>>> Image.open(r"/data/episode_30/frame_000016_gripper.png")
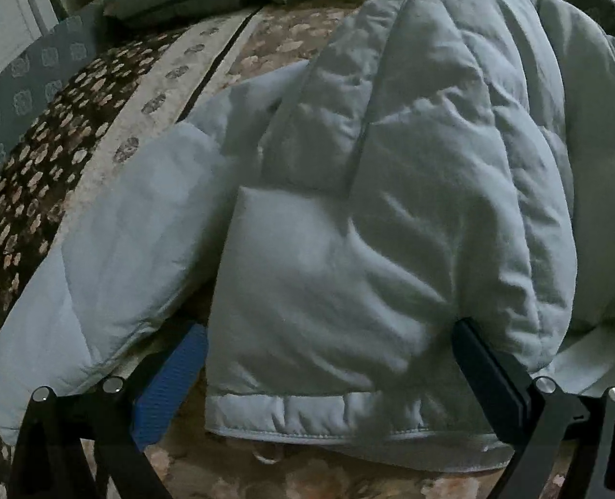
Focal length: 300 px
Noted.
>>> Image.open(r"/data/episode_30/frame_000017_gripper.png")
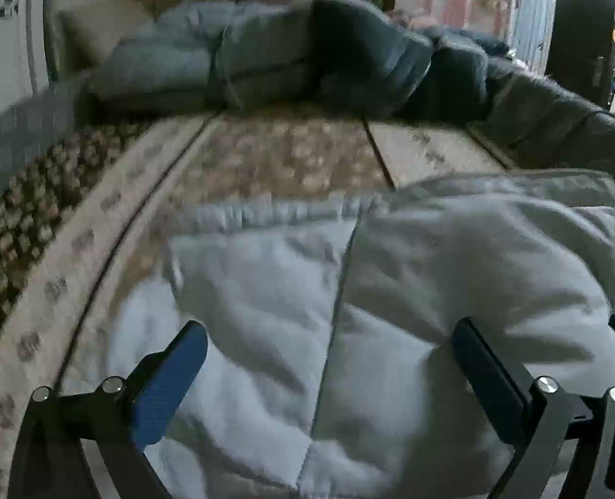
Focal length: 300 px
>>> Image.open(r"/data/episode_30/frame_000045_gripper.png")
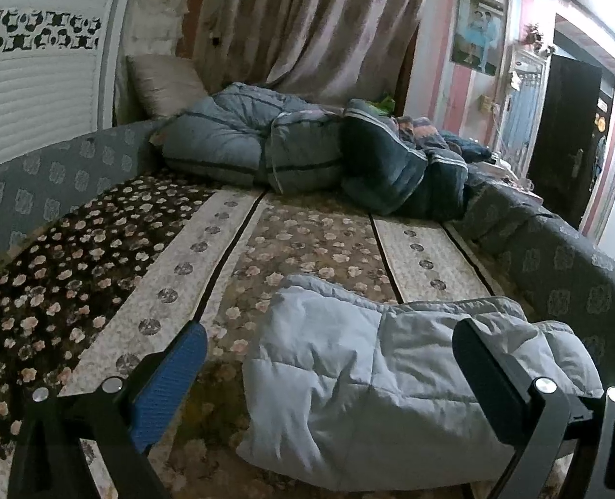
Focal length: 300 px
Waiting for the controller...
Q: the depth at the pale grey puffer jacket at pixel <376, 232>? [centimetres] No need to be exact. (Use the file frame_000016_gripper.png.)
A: 12 centimeters
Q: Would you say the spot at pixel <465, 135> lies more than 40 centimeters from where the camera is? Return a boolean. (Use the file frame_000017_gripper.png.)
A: true
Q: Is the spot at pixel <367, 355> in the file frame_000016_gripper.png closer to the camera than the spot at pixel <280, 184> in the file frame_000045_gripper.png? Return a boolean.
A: true
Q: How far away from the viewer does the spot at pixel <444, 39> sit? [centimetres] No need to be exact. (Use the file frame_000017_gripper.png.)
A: 67 centimeters
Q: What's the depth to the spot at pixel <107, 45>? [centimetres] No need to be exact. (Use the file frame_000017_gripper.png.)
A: 92 centimeters
